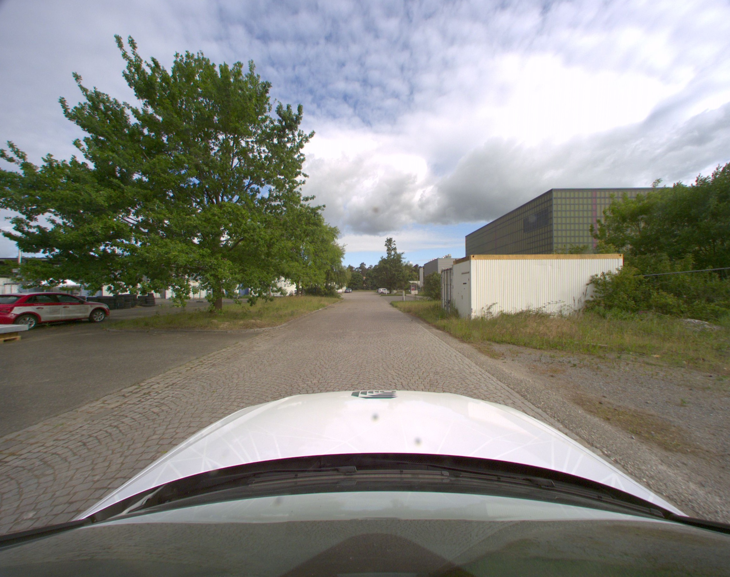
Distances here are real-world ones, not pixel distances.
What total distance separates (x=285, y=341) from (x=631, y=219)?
19.1 metres

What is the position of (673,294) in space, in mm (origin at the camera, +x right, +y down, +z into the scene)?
(11322, 291, 10198)

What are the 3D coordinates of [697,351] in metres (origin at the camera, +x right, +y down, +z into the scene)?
(6.67, 1.29, 5.57)

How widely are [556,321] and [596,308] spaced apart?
2.48 metres

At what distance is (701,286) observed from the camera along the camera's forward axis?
32.1 ft

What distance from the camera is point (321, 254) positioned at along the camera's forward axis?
29410 mm

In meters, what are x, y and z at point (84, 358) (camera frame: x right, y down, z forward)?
(-6.76, 1.67, 6.47)

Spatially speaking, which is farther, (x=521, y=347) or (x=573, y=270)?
(x=573, y=270)

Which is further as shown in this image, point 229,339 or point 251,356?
point 229,339

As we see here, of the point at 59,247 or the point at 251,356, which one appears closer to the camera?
the point at 251,356

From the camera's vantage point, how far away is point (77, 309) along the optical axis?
39.9ft

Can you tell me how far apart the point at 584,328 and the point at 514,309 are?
3217 millimetres

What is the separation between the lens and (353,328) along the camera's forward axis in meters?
11.0

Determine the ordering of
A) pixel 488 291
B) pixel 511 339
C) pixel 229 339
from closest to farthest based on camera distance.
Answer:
pixel 511 339, pixel 229 339, pixel 488 291

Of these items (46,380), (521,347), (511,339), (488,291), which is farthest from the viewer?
(488,291)

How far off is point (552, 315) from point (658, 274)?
3885mm

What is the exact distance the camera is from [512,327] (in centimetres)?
844

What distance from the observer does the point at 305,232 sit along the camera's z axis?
11.7 meters

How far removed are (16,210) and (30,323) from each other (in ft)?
19.4

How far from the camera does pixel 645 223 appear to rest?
582 inches

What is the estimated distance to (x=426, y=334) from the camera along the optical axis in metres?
9.18

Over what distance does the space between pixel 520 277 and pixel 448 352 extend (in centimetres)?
631

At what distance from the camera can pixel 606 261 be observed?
1089cm
